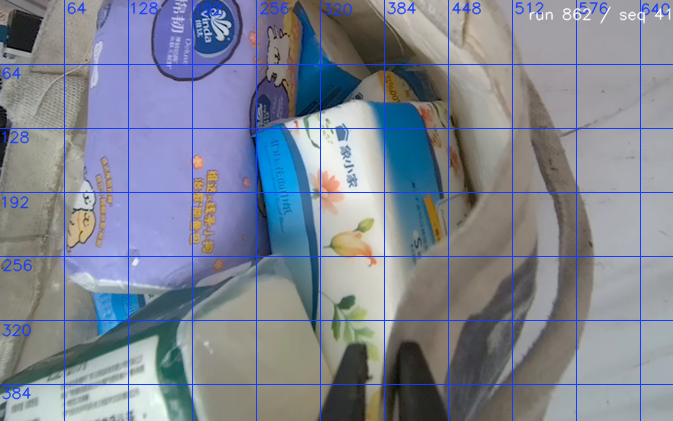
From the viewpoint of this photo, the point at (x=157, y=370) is 5.0 inches away.
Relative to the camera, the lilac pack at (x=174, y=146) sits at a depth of 6.8 inches.
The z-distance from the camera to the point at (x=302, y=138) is 6.0 inches.
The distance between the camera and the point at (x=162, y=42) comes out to 7.1 inches.
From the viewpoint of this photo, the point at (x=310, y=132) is 5.9 inches away.
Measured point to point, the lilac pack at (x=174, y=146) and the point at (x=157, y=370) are 3.3 inches apart.
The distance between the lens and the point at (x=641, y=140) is 11.4 inches.
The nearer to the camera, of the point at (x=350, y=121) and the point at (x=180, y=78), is the point at (x=350, y=121).
